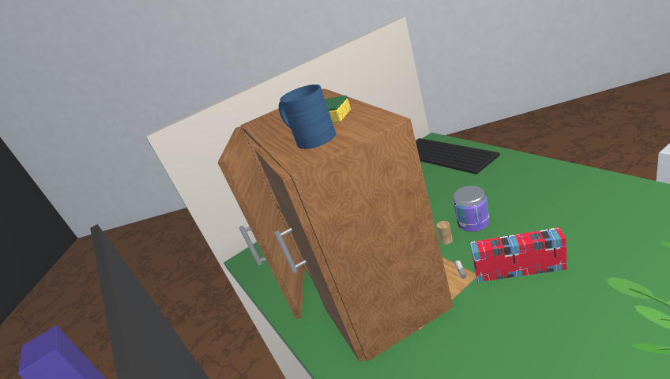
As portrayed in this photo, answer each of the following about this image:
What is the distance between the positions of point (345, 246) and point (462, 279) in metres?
0.385

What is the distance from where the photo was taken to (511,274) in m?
0.925

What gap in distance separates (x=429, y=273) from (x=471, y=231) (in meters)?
0.316

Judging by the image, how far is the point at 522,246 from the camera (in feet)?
2.893

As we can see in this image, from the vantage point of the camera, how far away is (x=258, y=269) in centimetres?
124.4

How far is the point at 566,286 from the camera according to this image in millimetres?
866

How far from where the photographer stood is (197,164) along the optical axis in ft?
4.037

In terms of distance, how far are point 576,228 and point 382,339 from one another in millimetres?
554

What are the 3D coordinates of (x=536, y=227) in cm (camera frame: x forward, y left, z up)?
(104.0, -50.9, -9.7)

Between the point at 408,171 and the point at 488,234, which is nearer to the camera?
the point at 408,171

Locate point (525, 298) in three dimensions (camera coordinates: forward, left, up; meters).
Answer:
(0.872, -0.405, -0.231)

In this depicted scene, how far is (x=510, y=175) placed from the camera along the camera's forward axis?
1.263 meters

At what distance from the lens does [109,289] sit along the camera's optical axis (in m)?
0.810

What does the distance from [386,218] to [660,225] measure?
0.667m

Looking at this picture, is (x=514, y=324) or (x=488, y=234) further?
(x=488, y=234)

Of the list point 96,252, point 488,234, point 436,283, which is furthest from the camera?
point 488,234

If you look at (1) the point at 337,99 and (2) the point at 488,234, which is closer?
(1) the point at 337,99

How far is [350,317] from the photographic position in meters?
0.793

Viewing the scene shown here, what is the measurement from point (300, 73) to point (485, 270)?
2.703 feet

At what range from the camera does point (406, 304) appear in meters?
0.844

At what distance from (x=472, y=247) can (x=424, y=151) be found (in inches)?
26.53

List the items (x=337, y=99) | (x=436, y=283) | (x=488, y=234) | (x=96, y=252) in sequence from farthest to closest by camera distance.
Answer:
(x=488, y=234) → (x=96, y=252) → (x=436, y=283) → (x=337, y=99)

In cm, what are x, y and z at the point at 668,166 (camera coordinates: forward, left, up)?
(140.8, -114.1, 8.0)
